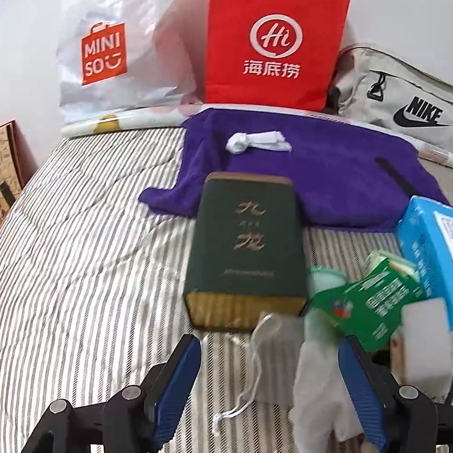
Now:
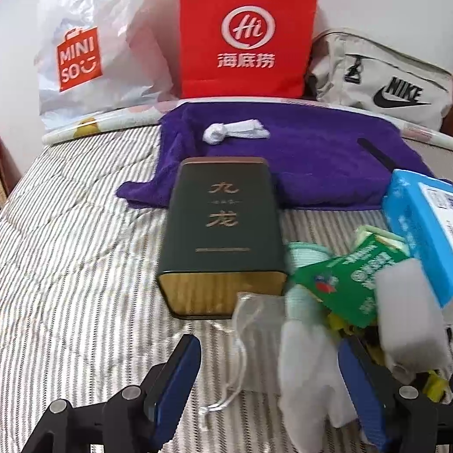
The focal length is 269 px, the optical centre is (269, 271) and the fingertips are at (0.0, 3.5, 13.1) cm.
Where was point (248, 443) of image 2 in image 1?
[258, 450]
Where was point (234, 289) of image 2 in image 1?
[253, 306]
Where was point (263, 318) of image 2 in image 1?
[280, 335]
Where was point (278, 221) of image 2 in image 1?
[302, 247]
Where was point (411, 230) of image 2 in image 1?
[423, 257]
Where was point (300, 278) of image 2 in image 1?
[319, 302]
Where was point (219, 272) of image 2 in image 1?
[246, 295]
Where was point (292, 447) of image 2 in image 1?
out of view
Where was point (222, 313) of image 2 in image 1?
[241, 327]
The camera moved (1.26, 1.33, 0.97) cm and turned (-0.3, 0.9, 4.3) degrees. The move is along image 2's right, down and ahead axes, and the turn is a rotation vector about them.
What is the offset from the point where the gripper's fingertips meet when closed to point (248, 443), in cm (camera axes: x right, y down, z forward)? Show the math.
Same point in image 1: (258, 450)
Lens distortion: too large to triangulate
Depth by eye ≈ 14.9 cm
Right of the camera ≈ -1.4 cm
Down from the camera ≈ 11.2 cm
From the fingertips = (right, down, depth) - fingertips = (-1.4, 11.2, 14.9) - (0.0, 3.5, 13.1) = (-1.4, 7.7, 1.8) cm
Would the fingertips close on that exact spot? no
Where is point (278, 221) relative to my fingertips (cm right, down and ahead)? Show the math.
Same point in image 1: (302, 247)
Lens distortion: small
Without the rotation = (302, 247) rotated by (0.3, -0.9, -4.3) degrees = (296, 243)
Disparity in y = 243 - 221 = 22 px
Pixels from centre = 243 - 271 = -28 px
Depth = (focal length * move down - pixels from centre * move ahead) / disparity = (269 * 1.33 - (-28) * 0.97) / 22 = (357.77 - (-27.16)) / 22 = 384.93 / 22 = 17.5 cm
Right of the camera = (x - centre x) * depth / focal length = (278 - 269) * 17.5 / 269 = 0.6 cm
Down from the camera = (y - centre y) * depth / focal length = (221 - 271) * 17.5 / 269 = -3.3 cm
From the fingertips = (right, down, depth) - fingertips = (0.6, -3.3, 17.5) - (0.0, 3.5, 13.1) = (0.6, -6.8, 4.4) cm
Would the fingertips close on that exact spot? no
